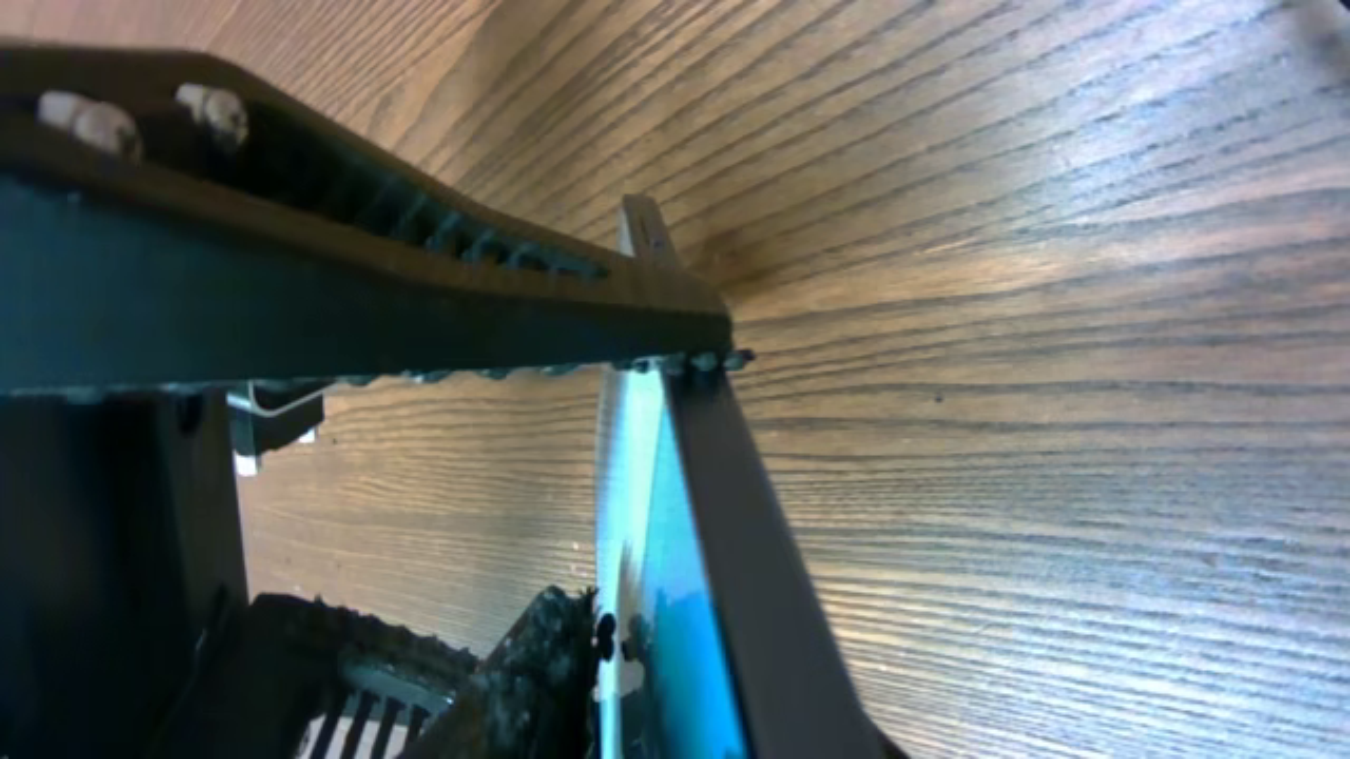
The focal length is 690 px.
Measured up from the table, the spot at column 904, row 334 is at 0 in.
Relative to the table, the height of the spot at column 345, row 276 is 6 in.
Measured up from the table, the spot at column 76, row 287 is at 7 in.
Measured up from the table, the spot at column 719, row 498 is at 5 in.
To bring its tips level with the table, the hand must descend 5 in.
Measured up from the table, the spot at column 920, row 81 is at 0 in.
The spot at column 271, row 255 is 6 in above the table.
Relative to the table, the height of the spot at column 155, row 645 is 6 in.
